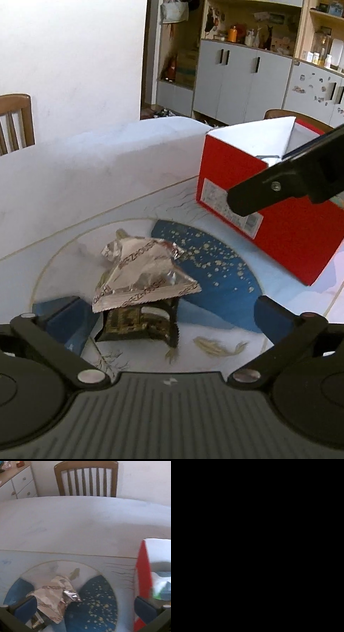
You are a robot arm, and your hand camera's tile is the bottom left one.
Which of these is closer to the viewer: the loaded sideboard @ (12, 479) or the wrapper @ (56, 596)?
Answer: The wrapper.
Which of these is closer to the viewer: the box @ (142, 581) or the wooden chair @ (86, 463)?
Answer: The box.
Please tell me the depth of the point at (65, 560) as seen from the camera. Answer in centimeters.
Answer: 33.9 cm.
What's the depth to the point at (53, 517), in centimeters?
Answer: 46.5 cm.
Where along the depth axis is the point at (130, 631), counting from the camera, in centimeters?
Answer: 21.9 cm.
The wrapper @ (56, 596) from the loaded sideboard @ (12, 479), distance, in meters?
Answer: 0.932 m.
